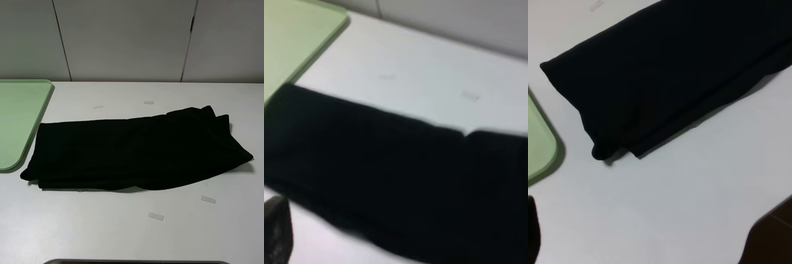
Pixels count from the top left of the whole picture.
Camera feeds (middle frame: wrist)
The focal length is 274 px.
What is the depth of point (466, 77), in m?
0.495
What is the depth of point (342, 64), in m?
0.552
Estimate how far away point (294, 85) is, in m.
0.505
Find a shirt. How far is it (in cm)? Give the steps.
Pixel: (396, 170)
Edges: (382, 248), (412, 119)
Apparent size = sqrt((412 - 382)**2 + (248 - 119)**2) = 132 px
True size ~ 19.5 cm
Distance = focal length * true size / apparent size = 274 * 19.5 / 132 = 40.5 cm
